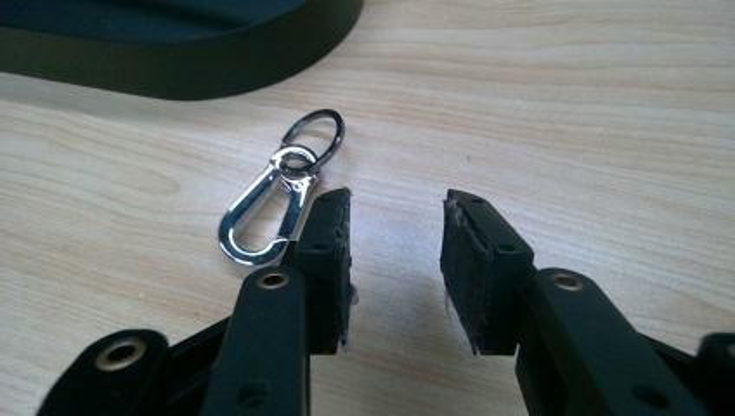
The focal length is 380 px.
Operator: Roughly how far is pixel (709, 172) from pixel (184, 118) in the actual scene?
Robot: Approximately 20.6 cm.
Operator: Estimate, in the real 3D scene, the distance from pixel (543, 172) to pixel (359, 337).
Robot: Approximately 9.0 cm.
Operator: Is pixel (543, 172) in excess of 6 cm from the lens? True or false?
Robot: True.
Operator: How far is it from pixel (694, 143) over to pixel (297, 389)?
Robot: Approximately 17.4 cm.
